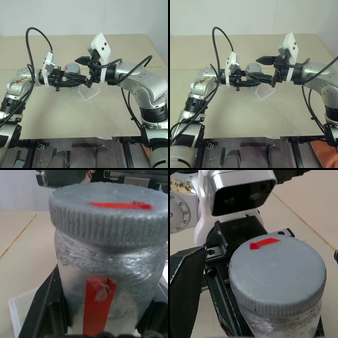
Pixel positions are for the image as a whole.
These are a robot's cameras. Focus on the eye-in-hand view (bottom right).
grip width for the lid near (277, 272):
4.6 centimeters.
the lid near (277, 272) depth estimate:
9.8 centimeters.
